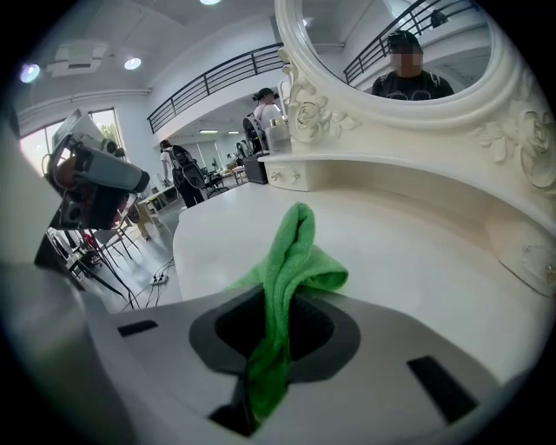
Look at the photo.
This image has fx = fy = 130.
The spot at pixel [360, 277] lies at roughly 110 mm from the camera.
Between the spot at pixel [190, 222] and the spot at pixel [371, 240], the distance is 379 mm.
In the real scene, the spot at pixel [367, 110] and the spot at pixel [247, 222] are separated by 330 mm, point to point.
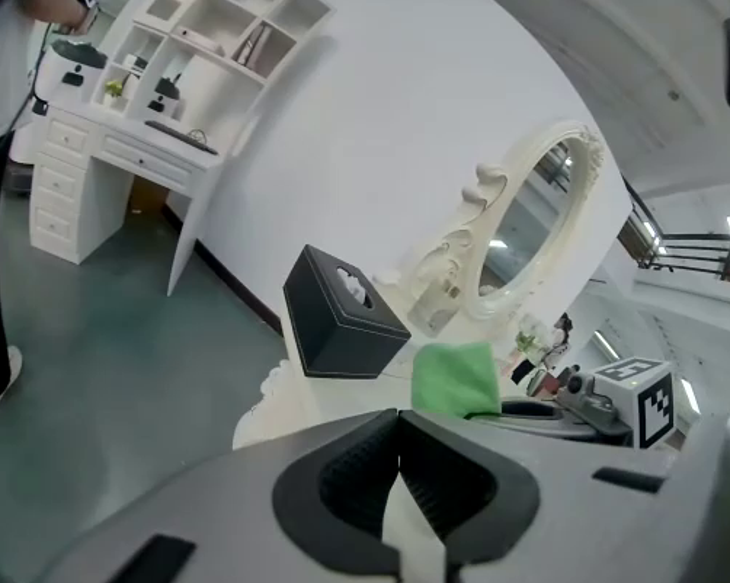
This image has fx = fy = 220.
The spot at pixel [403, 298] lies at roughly 393 mm from the camera.
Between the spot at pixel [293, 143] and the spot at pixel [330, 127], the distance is 252 mm.
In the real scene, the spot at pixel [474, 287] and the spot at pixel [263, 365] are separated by 1119 mm, point to point.
